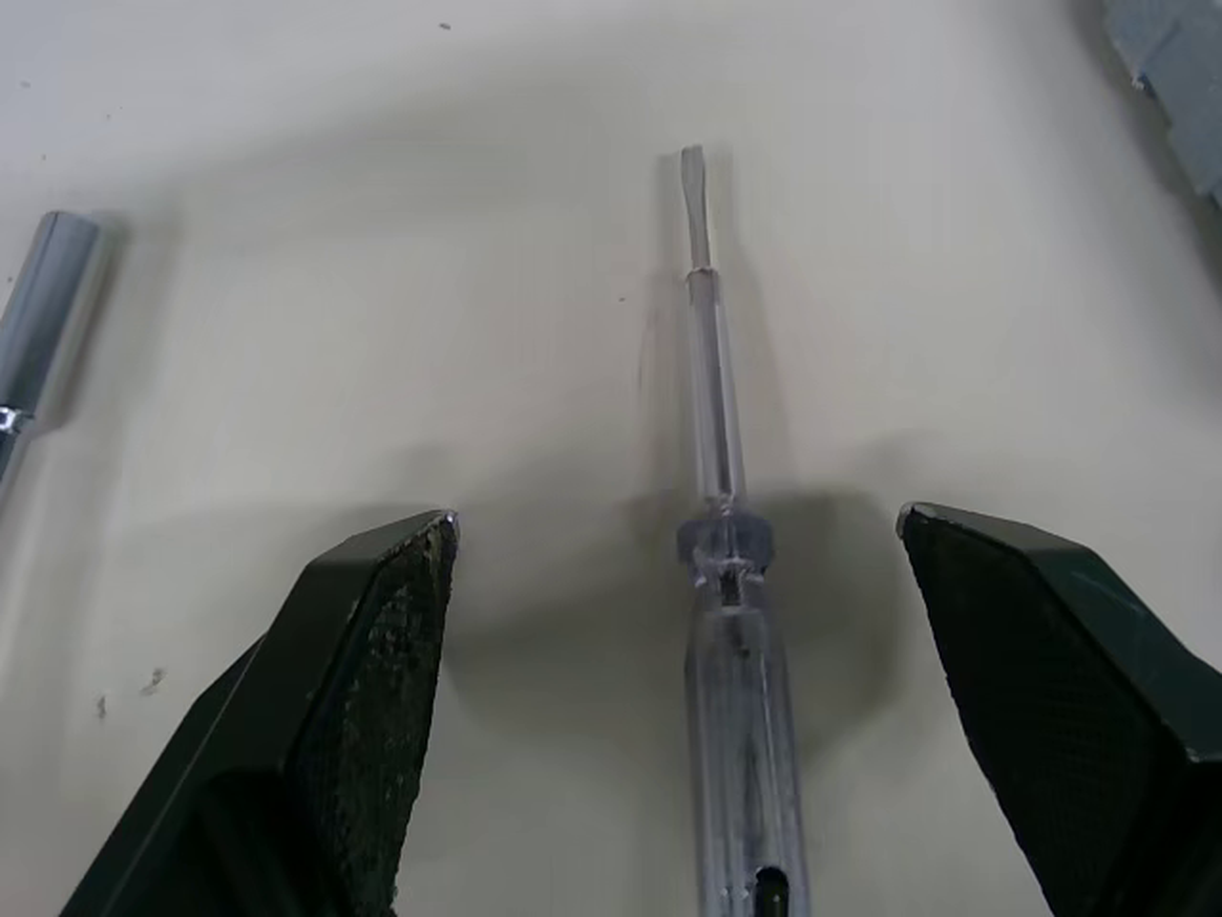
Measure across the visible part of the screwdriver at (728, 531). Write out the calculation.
Actual size ≈ 1.3 cm
Opposite edges: (677, 535), (772, 529)
Apparent size = √((772 − 677)² + (535 − 529)²) = 95 px
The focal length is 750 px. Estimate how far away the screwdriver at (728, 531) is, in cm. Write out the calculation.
Depth = focal length × actual size / apparent size = 750 × 1.3 / 95 = 10.3 cm
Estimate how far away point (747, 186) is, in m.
0.125
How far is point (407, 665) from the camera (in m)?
0.080
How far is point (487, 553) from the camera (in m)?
0.106
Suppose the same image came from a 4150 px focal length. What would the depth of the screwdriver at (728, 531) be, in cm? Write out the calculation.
Depth = focal length × actual size / apparent size = 4150 × 1.3 / 95 = 56.8 cm
